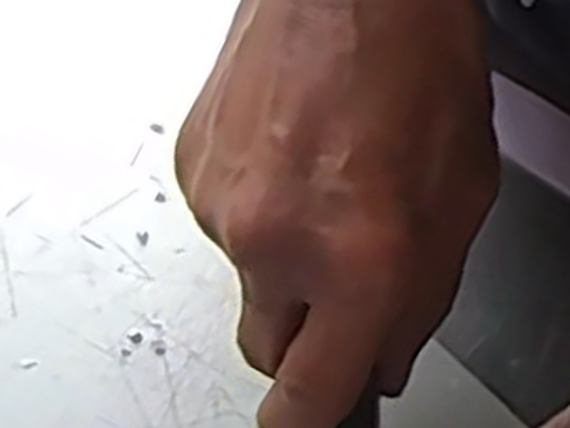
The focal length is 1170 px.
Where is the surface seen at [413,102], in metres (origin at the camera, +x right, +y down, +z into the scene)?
(0.030, -0.026, 0.271)

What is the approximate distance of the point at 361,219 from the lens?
0.886 feet

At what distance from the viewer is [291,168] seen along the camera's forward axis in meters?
0.275

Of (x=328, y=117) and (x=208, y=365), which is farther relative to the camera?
(x=208, y=365)

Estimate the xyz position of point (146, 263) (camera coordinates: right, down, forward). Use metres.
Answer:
(-0.047, 0.017, 0.397)

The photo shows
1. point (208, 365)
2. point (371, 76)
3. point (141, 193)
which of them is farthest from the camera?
point (141, 193)

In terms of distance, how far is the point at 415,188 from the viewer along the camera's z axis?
271 mm

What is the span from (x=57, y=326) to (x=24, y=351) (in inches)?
0.54

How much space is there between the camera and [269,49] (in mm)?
284

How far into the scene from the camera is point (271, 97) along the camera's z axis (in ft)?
0.925

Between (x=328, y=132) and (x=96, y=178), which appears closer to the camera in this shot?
(x=328, y=132)

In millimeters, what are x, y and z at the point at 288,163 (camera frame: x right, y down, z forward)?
(1, -12, 276)

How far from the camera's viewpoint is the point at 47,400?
0.369 m

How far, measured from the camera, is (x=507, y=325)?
382 mm

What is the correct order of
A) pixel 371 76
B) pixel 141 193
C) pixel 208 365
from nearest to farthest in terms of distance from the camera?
pixel 371 76, pixel 208 365, pixel 141 193

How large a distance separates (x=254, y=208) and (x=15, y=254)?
0.151 metres

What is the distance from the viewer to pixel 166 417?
0.365 m

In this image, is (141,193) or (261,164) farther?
(141,193)

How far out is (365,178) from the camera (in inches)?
10.66

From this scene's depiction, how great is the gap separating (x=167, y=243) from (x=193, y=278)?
17 mm

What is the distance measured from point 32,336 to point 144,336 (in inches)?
1.47

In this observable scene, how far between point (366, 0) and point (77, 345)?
16.4 centimetres

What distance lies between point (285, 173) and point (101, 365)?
0.428 feet
